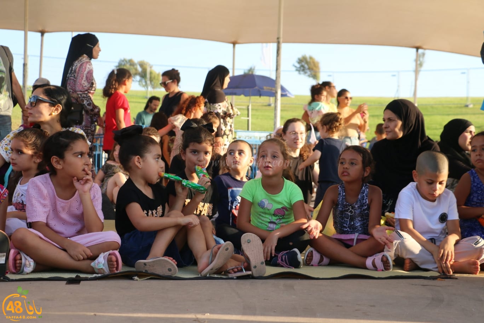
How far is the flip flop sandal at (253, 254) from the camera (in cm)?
320.3
